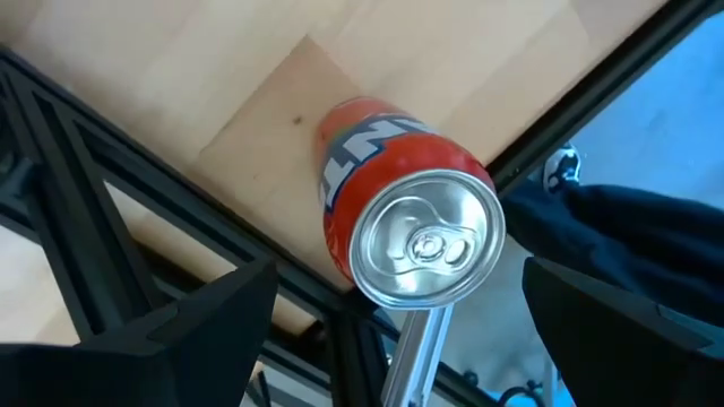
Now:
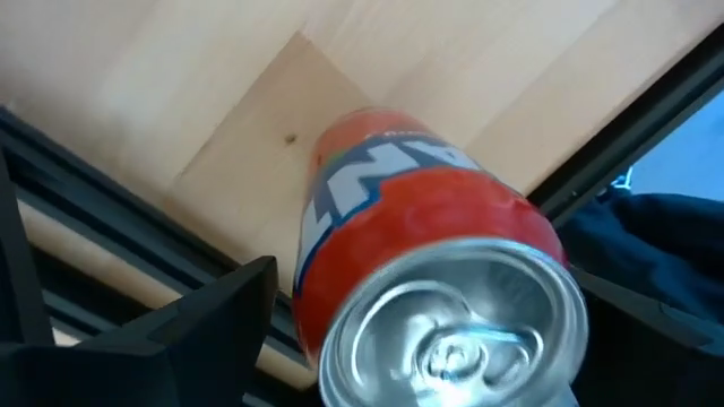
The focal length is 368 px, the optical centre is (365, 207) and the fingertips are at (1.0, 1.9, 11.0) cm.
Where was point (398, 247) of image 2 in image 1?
[396, 175]
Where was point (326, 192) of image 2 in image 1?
[343, 151]
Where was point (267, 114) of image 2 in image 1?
[279, 100]
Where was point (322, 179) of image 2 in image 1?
[338, 143]
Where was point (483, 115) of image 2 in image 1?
[449, 104]
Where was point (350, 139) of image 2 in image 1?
[355, 117]
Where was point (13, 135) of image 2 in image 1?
[77, 112]
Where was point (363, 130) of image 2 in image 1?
[364, 111]
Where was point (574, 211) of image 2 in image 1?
[520, 189]
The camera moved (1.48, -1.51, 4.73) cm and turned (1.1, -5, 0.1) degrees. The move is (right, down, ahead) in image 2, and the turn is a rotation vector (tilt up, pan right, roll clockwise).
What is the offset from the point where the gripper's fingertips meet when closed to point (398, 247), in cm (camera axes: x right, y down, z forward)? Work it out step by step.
In image 1: (396, 175)
Lens distortion: small
Without the rotation = (396, 175) rotated by (-1.1, 5, -0.1) degrees = (429, 182)
Parallax in y = 182 − 247 = -65 px
Pixels from centre = 182 − 207 = -25 px
Depth = (focal length × move down − pixels from centre × move ahead) ÷ parallax = (368 × (-1.51) − (-25) × 4.73) ÷ (-65) = (-555.68 − (-118.25)) ÷ (-65) = -437.43 ÷ (-65) = 6.7 cm
Right of the camera = (x − centre x) × depth ÷ focal length = (398 − 365) × 6.7 ÷ 368 = 0.6 cm
Down from the camera = (y − centre y) × depth ÷ focal length = (247 − 207) × 6.7 ÷ 368 = 0.7 cm
Offset = (right, down, depth) − fingertips = (0.6, 0.7, 6.7) − (1.0, 1.9, 11.0) = (-0.4, -1.2, -4.3) cm
Between the fingers? no
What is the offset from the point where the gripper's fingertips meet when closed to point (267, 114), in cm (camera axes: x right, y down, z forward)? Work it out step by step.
In image 1: (279, 100)
Lens distortion: small
Without the rotation = (279, 100) rotated by (-1.1, 5, -0.1) degrees = (312, 109)
Parallax in x = 312 − 267 = 45 px
Pixels from centre = 312 − 365 = -53 px
Depth = (focal length × move right − pixels from centre × move ahead) ÷ parallax = (368 × 1.48 − (-53) × 4.73) ÷ 45 = (544.64 − (-250.69)) ÷ 45 = 795.33 ÷ 45 = 17.7 cm
Right of the camera = (x − centre x) × depth ÷ focal length = (267 − 365) × 17.7 ÷ 368 = -4.7 cm
Down from the camera = (y − centre y) × depth ÷ focal length = (114 − 207) × 17.7 ÷ 368 = -4.5 cm
Offset = (right, down, depth) − fingertips = (-4.7, -4.5, 17.7) − (1.0, 1.9, 11.0) = (-5.7, -6.4, 6.7) cm
Between the fingers? no
